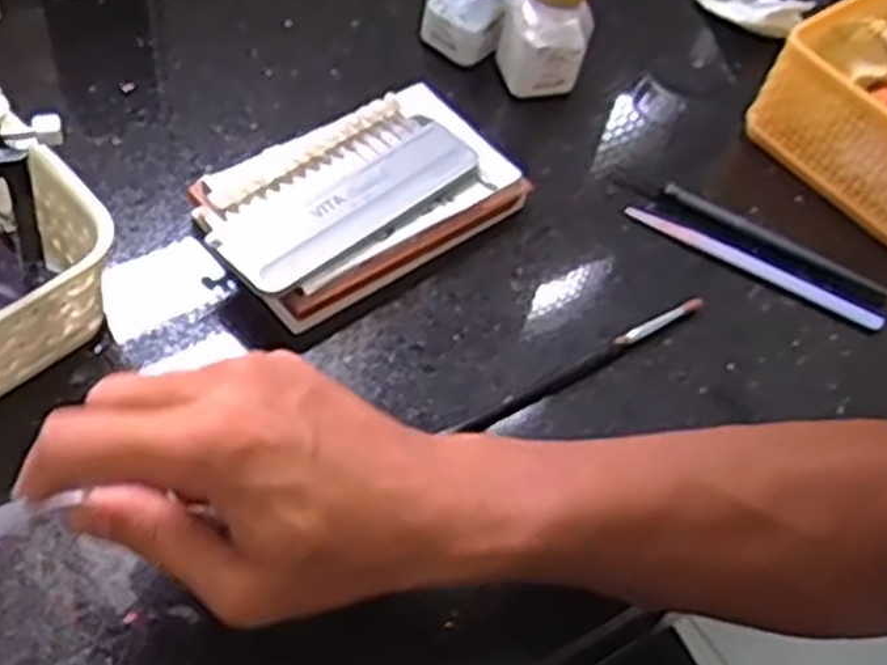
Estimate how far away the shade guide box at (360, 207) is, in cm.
50.7
